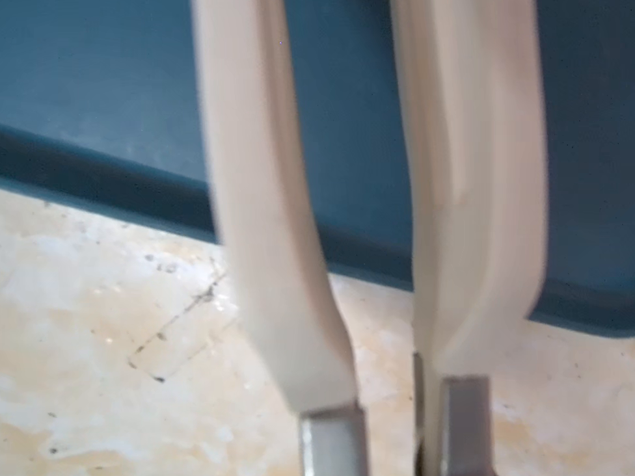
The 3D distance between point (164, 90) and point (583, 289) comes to 13.1 centimeters.
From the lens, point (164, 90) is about 11.6 centimeters away.
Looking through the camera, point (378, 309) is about 13.7 centimeters away.
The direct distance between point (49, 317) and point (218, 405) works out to 5.4 centimeters.
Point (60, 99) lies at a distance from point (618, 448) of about 20.9 centimeters.
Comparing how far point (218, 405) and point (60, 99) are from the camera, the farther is point (218, 405).
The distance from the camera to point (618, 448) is 15.2 centimeters.
